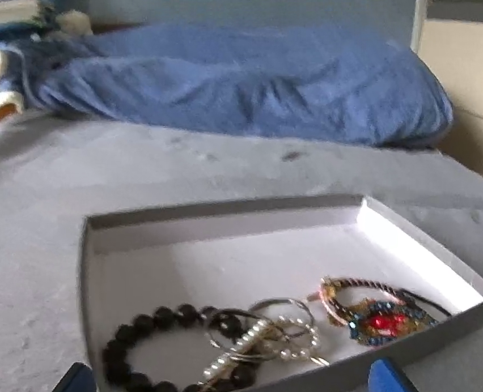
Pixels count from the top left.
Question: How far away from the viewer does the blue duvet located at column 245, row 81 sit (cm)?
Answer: 94.1 centimetres.

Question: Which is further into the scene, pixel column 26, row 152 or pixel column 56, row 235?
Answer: That would be pixel column 26, row 152.

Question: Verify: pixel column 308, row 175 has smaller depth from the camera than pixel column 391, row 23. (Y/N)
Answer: Y

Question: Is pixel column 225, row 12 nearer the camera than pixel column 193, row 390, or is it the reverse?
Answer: Pixel column 193, row 390, I think.

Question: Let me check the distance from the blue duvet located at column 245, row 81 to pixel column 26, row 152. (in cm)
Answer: The distance is about 60.3 centimetres.

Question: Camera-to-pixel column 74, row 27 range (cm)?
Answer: Looks like 132.1 centimetres.

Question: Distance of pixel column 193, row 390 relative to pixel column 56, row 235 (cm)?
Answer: That's roughly 22.6 centimetres.

